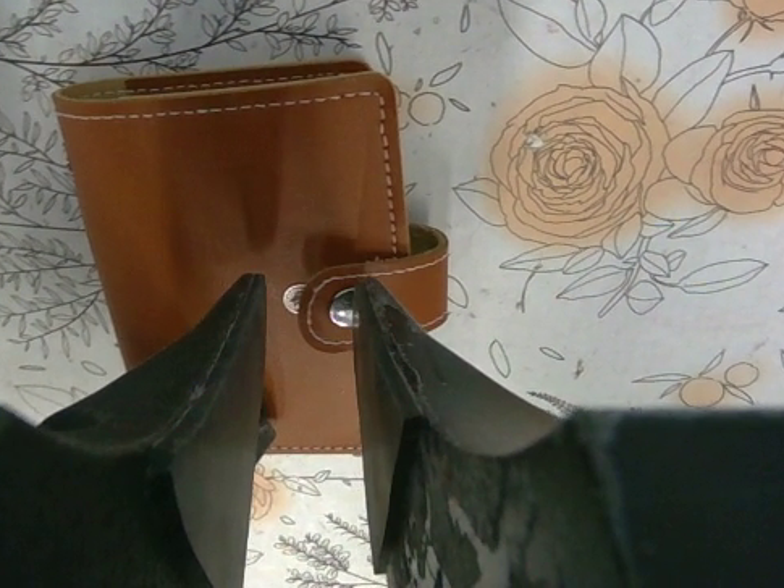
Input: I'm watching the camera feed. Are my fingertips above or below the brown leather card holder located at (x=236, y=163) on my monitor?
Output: In the picture, the fingertips are below the brown leather card holder located at (x=236, y=163).
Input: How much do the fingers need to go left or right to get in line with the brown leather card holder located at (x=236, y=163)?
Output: Probably 1.5 cm left.
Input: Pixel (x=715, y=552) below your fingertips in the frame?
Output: Yes.
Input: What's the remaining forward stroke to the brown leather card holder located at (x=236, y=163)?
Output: Roughly 1.9 cm.
